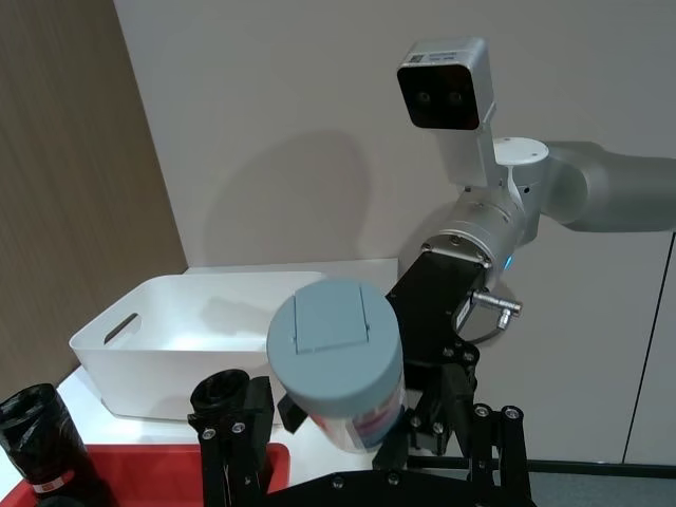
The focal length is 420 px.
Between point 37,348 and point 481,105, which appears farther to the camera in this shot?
point 37,348

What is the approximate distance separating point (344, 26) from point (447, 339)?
25.91 inches

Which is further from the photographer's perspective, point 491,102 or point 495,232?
point 495,232

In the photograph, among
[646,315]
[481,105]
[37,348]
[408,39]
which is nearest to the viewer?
[481,105]

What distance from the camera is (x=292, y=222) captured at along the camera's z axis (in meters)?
0.89

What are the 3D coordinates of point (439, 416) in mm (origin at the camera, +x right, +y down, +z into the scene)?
(46, 76, 189)

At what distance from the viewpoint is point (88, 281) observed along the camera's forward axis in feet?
2.23

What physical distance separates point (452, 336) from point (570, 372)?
0.92 m

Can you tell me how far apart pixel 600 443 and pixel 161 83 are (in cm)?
131.4

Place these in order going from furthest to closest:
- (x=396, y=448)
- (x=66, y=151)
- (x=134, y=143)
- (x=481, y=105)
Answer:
(x=134, y=143)
(x=66, y=151)
(x=481, y=105)
(x=396, y=448)

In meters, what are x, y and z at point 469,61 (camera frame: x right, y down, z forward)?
(0.062, -0.089, 0.197)

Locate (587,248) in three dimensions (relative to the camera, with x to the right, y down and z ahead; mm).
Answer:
(500, 0, 833)

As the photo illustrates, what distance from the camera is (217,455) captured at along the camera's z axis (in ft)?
0.47

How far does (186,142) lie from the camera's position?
33.09 inches

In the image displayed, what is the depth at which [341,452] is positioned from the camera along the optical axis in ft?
1.48

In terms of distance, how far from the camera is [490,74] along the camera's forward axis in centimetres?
21.4

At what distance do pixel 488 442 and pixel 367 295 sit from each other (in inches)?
2.64

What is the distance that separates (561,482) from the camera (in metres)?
1.10

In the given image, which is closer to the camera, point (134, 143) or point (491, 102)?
point (491, 102)

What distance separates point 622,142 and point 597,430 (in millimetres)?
718

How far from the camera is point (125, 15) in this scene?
74.9 cm

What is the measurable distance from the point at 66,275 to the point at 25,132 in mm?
213

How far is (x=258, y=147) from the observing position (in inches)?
32.51
